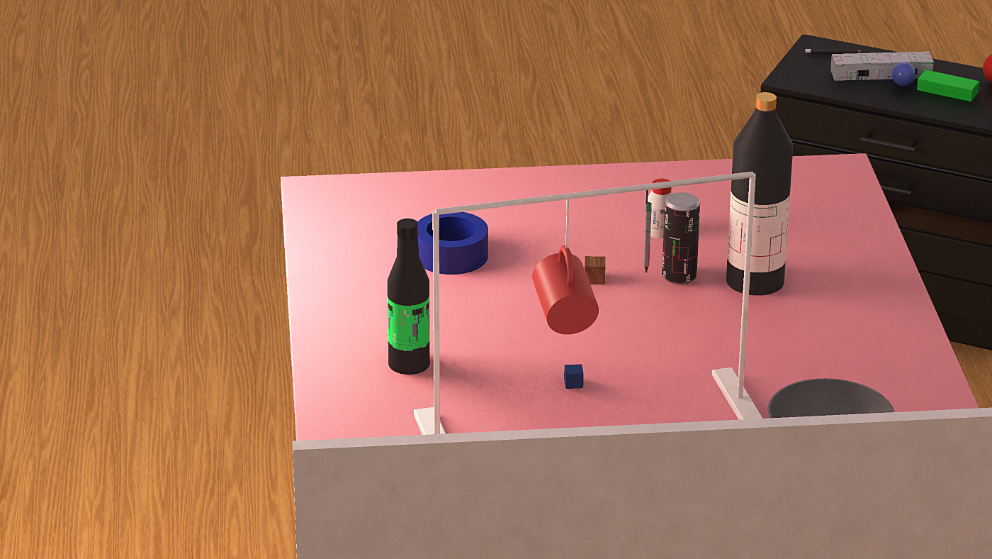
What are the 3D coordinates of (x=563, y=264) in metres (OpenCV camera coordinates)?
(0.091, -0.020, 3.813)

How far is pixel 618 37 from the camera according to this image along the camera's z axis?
6898 mm

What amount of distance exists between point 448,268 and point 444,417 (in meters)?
0.397

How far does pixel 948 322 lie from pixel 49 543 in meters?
1.845

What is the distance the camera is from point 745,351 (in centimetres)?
393.9

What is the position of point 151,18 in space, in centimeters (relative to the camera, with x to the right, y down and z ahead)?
(-85.2, -64.6, 698.3)

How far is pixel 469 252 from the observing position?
14.056ft

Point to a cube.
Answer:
(573, 376)

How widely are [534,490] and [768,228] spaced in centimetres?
83.0

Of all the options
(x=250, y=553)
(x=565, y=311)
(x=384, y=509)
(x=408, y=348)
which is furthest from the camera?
(x=250, y=553)

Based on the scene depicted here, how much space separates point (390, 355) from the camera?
4.050 metres

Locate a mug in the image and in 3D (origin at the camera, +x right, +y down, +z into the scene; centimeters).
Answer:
(565,293), at (9.2, 1.8, 377.2)

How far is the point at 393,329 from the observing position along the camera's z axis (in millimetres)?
4020

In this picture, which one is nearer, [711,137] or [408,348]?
[408,348]

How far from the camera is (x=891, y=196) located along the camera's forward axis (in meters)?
5.573

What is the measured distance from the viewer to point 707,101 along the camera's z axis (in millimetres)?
6602

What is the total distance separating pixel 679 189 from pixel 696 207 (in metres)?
0.323

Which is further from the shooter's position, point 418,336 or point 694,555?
point 418,336

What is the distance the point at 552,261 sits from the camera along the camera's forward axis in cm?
382.1
